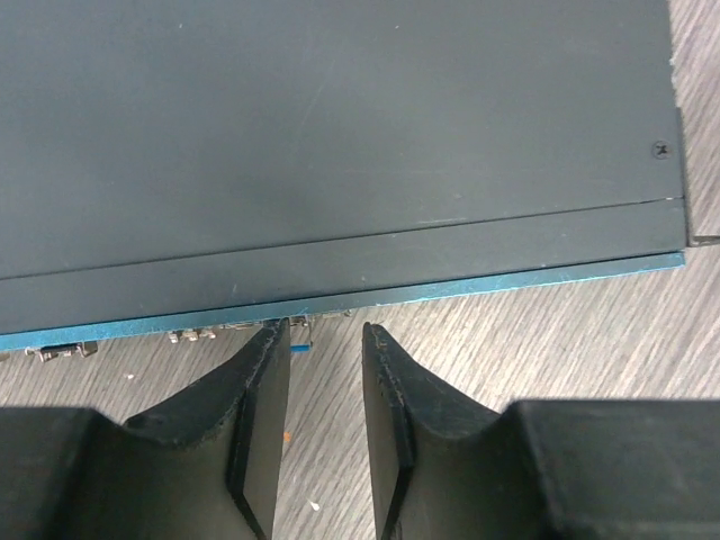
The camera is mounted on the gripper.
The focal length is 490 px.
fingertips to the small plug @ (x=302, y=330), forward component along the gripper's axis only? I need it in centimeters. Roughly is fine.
around 2 cm
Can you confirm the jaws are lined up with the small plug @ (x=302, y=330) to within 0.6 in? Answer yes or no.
no
